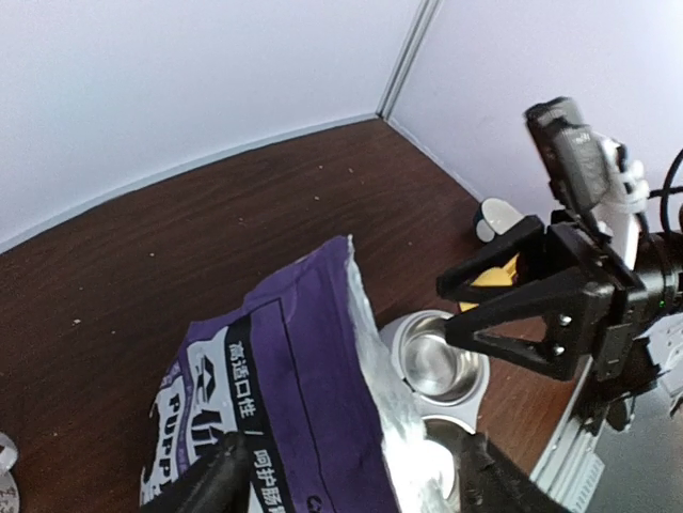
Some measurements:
Relative to the camera, point [201, 301] sits at a depth of 427 mm.
The distance between the lens and point [271, 264] is 491 mm.
Point [254, 124] sits 619 mm from the camera.
Of point [478, 414] and point [272, 419], the more distant from the viewpoint is point [478, 414].
In this photo, of point [252, 187] and point [360, 86], the more distant one is point [360, 86].
The 3D distance between point [360, 86] and point [254, 124] comes to 272 mm.
